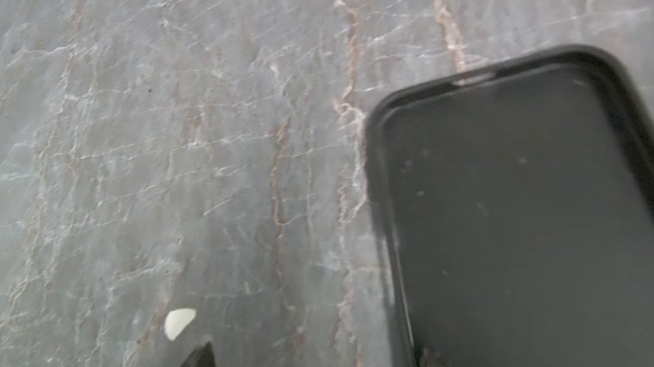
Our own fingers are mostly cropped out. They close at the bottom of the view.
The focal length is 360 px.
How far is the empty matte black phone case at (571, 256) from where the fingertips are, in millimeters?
75
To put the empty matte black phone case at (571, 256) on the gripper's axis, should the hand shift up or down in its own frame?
up
